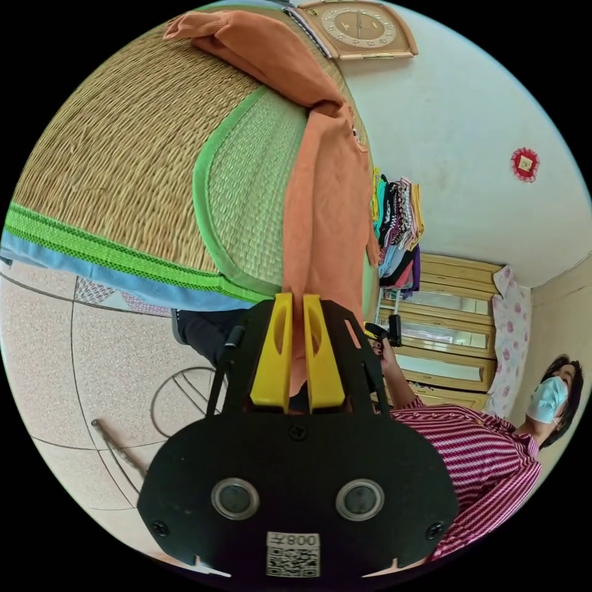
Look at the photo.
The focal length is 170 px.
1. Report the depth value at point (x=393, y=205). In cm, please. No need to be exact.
99 cm
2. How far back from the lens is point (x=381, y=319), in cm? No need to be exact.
204 cm
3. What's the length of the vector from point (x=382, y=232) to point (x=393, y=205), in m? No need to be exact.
0.22 m
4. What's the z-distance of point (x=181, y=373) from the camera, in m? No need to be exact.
0.79 m
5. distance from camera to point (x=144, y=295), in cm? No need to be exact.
16 cm
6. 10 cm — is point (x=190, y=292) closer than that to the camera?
Nope
